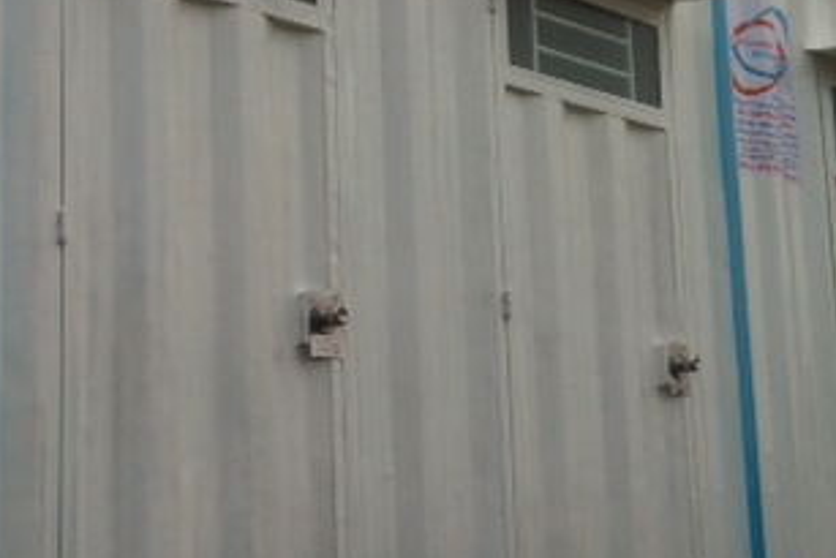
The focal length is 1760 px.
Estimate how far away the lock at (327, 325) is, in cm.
425.4
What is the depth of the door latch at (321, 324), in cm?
425.4
